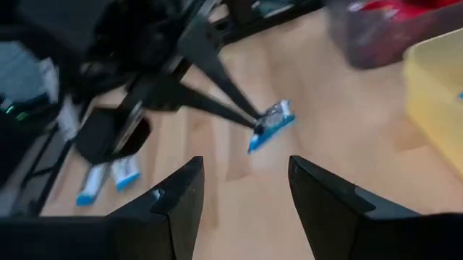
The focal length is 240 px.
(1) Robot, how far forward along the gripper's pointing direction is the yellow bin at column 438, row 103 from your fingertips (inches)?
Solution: 3.1 inches.
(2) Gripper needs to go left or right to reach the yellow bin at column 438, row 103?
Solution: Right.
